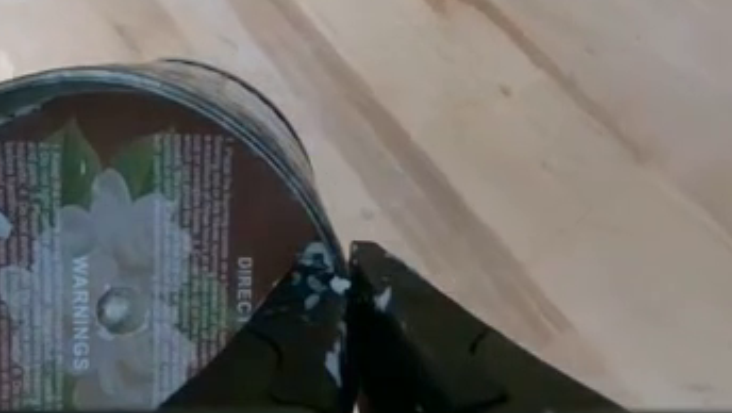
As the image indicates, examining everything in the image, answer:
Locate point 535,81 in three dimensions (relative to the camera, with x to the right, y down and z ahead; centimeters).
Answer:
(5.0, -3.7, 21.1)

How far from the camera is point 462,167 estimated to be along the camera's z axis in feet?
0.738

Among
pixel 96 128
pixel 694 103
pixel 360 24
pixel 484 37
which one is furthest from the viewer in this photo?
pixel 360 24

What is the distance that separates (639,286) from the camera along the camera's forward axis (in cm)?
20.3

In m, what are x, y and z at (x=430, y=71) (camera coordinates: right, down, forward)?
(0.021, -0.044, 0.227)

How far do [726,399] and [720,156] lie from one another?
0.207ft

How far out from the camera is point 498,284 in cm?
22.3

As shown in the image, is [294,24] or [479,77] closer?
[479,77]

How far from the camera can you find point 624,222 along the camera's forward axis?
203 mm

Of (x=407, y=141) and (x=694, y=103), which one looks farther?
(x=407, y=141)

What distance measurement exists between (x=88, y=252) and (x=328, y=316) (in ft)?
0.158

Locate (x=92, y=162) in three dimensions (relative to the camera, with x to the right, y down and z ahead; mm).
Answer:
(-42, -7, 100)

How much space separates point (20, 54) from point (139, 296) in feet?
0.946

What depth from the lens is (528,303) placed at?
0.219m

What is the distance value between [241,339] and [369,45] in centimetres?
18.0

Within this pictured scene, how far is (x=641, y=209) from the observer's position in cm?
20.1

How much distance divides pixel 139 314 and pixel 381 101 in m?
0.144

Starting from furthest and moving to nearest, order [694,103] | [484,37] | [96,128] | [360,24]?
[360,24]
[484,37]
[694,103]
[96,128]

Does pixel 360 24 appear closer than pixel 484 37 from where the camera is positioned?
No

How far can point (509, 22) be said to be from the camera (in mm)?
213

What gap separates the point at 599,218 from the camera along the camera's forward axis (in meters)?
0.206

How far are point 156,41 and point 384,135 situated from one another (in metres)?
0.120

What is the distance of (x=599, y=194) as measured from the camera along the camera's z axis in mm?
206
